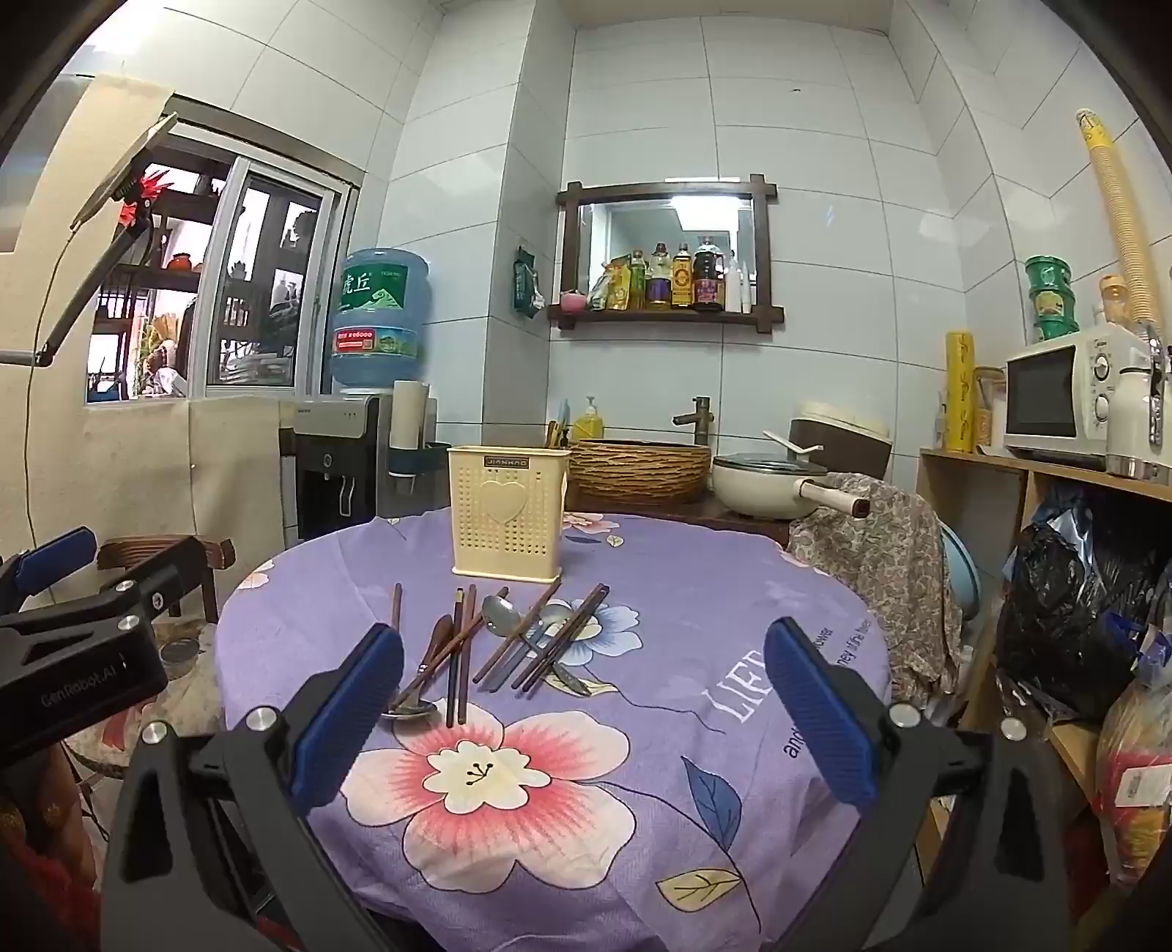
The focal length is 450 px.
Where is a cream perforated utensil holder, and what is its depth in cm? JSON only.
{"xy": [506, 491], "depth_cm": 51.6}
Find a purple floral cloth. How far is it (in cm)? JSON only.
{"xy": [665, 808], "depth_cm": 18.7}
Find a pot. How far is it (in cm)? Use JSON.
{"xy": [754, 484], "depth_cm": 92.0}
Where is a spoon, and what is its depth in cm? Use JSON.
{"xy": [502, 619], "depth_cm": 40.1}
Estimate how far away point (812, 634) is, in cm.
37.4
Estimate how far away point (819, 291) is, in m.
1.205
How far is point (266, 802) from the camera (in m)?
0.043
